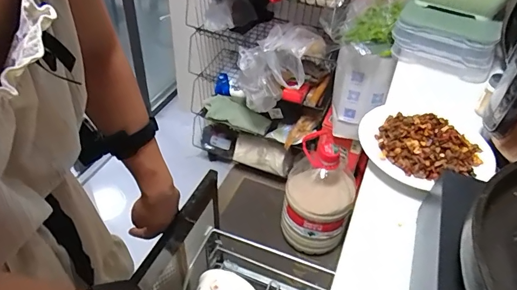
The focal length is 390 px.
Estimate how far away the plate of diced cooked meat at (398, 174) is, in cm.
61.8
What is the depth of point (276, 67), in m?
1.14
